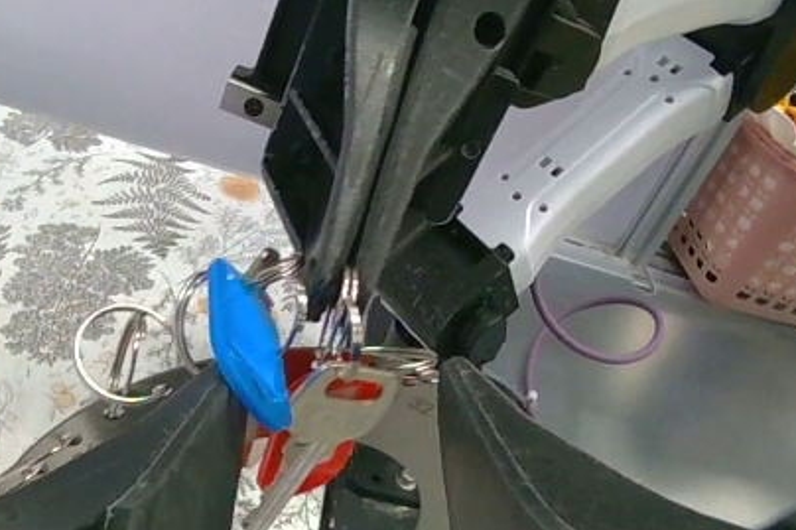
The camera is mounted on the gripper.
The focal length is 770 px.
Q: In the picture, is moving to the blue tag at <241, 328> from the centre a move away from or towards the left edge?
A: Towards
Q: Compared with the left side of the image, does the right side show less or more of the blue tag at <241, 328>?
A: Less
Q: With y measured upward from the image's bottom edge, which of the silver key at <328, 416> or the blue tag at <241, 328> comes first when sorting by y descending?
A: The blue tag
